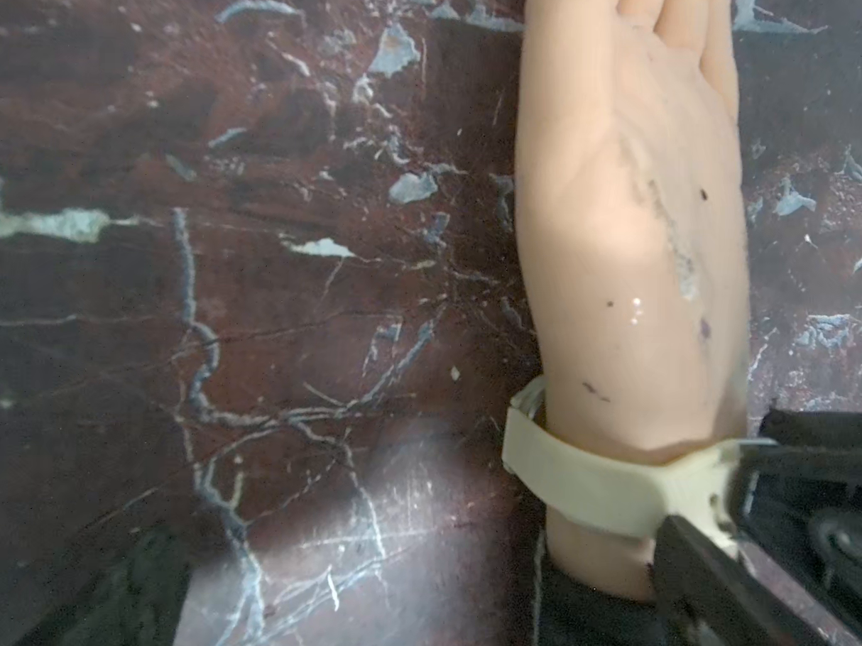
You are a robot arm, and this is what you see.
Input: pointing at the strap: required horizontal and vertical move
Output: Right by 0.040 m and up by 0.004 m
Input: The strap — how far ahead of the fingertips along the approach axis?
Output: ~0.006 m
